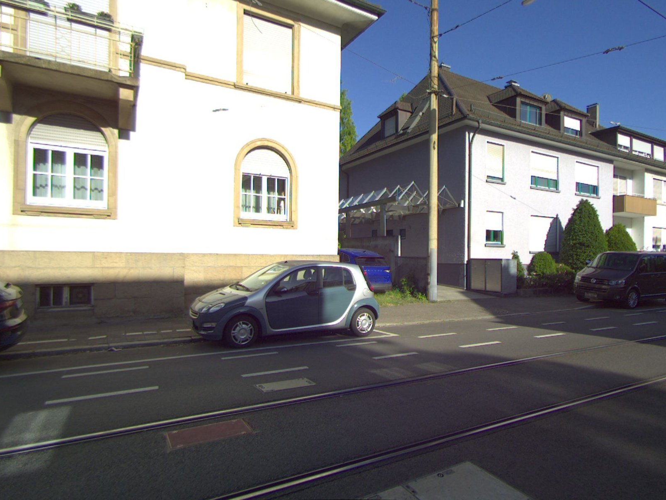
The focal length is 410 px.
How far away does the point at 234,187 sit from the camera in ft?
35.6

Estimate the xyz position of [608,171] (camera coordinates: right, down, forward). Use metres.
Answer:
(15.79, -4.35, 22.78)

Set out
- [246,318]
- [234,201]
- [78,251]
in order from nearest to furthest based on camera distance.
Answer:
[246,318] → [78,251] → [234,201]

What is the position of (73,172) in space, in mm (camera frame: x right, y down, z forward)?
(-5761, -1655, 9407)

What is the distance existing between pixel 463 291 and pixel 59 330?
13192 millimetres

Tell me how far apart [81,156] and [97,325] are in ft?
12.1

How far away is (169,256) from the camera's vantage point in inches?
383

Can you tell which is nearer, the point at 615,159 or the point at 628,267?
the point at 628,267

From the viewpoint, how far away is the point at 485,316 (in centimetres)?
1153

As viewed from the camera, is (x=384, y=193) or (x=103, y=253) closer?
(x=103, y=253)

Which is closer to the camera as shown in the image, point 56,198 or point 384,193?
point 56,198

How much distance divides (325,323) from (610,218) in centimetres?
2366

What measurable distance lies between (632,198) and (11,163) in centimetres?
2773

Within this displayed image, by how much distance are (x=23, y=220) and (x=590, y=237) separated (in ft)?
67.2

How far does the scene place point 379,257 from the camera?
14.0m

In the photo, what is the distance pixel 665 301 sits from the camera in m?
15.1

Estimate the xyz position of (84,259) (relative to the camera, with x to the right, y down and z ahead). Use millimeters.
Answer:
(-5259, 205, 8956)

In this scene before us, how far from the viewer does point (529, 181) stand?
22689 millimetres

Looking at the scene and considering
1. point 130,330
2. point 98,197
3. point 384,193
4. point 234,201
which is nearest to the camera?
point 130,330

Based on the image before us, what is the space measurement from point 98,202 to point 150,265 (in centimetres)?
169

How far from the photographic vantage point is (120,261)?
9.28 metres

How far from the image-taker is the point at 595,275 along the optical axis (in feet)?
46.4

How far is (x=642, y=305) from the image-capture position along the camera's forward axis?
1373cm
